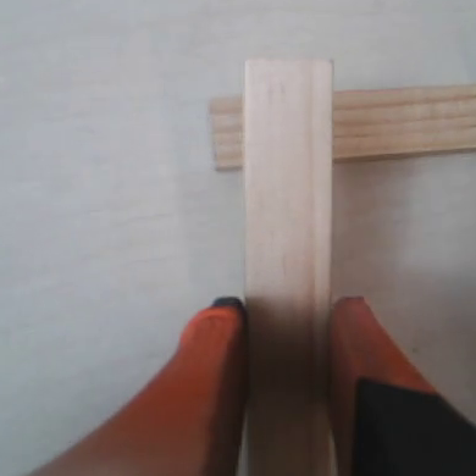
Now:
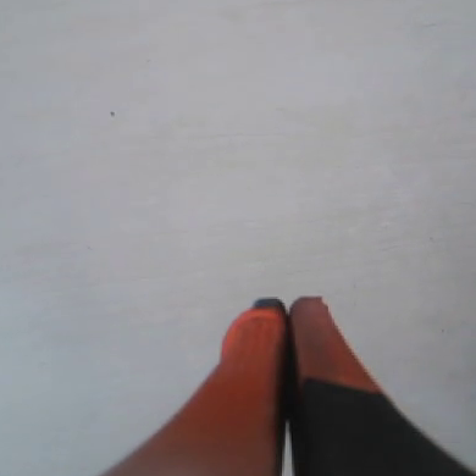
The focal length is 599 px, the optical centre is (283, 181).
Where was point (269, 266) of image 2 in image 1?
out of view
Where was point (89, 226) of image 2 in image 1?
out of view
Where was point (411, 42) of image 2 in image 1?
out of view
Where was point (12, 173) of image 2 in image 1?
out of view
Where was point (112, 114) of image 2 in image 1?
out of view
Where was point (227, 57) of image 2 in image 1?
out of view
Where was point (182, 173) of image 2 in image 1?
out of view
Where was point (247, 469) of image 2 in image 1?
on the gripper
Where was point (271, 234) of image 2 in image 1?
out of view
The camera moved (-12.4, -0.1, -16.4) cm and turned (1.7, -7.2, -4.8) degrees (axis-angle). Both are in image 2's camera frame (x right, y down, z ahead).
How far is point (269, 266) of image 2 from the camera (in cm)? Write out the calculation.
Match in image 1: out of view, so can't triangulate
Depth ~ 28.9 cm
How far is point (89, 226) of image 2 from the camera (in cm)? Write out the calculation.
Match in image 1: out of view, so can't triangulate
Depth ~ 28.2 cm
